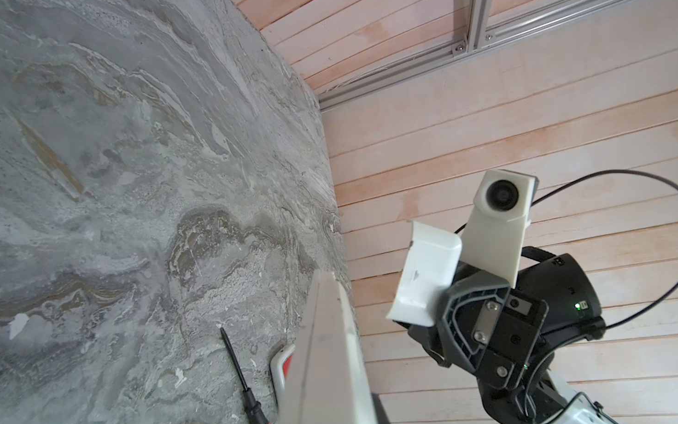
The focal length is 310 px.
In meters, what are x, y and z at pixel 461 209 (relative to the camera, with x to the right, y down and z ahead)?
(0.290, -0.003, 0.743)

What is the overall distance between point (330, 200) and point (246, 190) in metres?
0.330

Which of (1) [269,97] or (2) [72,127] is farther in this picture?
(1) [269,97]

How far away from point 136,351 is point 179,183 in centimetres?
14.4

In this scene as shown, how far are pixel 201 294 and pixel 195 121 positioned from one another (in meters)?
0.172

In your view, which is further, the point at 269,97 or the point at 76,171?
the point at 269,97

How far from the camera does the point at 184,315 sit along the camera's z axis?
0.265 meters

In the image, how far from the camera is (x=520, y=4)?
0.681 m

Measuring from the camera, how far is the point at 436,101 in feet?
2.541

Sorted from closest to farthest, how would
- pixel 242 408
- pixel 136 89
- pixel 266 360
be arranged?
pixel 136 89, pixel 242 408, pixel 266 360

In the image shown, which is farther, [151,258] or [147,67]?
[147,67]

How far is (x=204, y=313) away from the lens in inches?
11.35

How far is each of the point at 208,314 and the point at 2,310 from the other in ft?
0.494

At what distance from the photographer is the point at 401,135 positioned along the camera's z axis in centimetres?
79.3

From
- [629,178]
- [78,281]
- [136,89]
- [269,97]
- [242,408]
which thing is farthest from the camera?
[629,178]

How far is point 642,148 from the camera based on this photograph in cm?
65.5

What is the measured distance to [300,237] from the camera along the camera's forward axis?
0.522 m

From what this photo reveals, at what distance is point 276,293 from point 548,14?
2.541 ft

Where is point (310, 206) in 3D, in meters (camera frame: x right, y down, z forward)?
(-0.055, -0.007, 0.595)

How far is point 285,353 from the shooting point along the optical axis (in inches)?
14.87

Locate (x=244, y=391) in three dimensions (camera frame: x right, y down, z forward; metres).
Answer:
(-0.098, 0.175, 0.308)

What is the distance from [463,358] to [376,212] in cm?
60.6

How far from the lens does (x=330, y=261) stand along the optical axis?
635 millimetres
